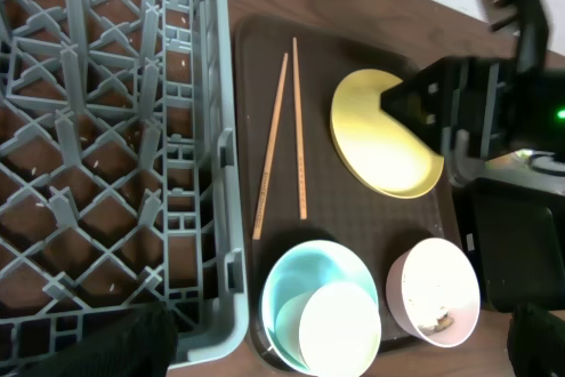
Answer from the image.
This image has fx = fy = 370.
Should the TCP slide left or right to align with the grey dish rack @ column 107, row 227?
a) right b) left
b) left
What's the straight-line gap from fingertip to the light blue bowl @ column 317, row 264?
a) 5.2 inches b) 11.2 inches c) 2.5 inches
b) 11.2 inches
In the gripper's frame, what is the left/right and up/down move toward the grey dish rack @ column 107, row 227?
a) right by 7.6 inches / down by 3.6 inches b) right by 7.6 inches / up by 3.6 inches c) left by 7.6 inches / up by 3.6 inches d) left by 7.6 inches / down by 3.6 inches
d) left by 7.6 inches / down by 3.6 inches
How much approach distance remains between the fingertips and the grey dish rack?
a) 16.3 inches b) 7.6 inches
b) 7.6 inches
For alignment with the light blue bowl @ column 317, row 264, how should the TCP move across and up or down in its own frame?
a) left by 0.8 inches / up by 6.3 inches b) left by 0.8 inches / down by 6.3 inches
b) left by 0.8 inches / down by 6.3 inches
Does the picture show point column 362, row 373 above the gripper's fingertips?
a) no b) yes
a) no
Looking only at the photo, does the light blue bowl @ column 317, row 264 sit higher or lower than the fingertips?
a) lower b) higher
b) higher
